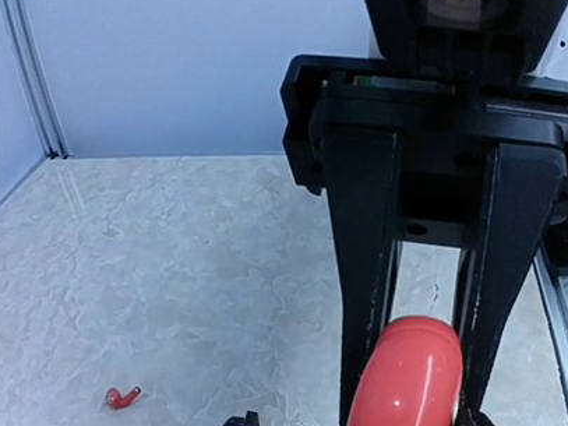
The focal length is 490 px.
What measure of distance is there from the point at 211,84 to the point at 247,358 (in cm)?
45.1

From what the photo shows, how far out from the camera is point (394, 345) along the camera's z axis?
0.307ft

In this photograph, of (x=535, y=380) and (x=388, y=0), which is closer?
(x=388, y=0)

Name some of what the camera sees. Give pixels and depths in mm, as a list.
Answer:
- tiny red plastic earbud (117, 398): 365 mm
- pale marbled worktop (110, 263): 525 mm

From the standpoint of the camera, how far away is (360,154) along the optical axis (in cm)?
12.6

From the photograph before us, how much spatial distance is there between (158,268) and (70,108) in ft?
1.444

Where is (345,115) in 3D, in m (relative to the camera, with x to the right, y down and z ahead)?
(0.016, -0.026, 0.130)

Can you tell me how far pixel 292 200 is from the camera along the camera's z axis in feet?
1.889

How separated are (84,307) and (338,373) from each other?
0.265 metres

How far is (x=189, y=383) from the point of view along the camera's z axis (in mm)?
383

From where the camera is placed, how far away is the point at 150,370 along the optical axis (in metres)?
0.398

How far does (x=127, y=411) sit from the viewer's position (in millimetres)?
366

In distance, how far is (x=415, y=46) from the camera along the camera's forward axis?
0.298ft

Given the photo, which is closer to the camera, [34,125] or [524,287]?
[524,287]

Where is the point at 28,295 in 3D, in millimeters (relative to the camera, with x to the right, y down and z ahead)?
(-285, 92, 495)

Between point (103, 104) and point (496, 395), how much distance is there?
0.712 meters

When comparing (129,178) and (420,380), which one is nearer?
(420,380)

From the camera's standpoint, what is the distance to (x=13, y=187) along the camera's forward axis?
2.394 ft
